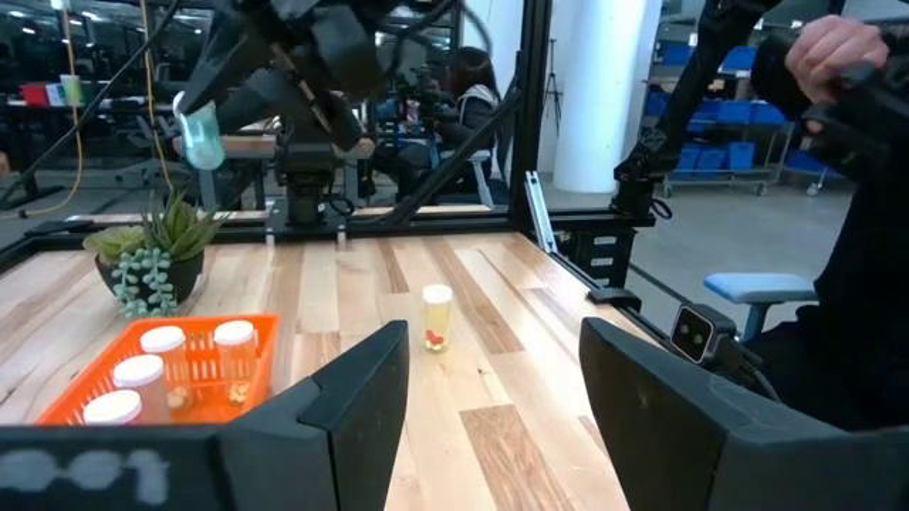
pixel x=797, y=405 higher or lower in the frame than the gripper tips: Lower.
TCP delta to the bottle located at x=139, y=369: 21.4 centimetres to the left, then 11.0 centimetres down, then 15.3 centimetres forward.
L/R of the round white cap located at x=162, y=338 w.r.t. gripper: Left.
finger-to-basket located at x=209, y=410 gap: 32.8 centimetres.
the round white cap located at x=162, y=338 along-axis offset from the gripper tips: 19.3 centimetres.
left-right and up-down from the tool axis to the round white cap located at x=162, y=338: 22.4 centimetres to the left, then 11.0 centimetres down.
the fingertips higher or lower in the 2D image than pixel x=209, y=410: Higher.
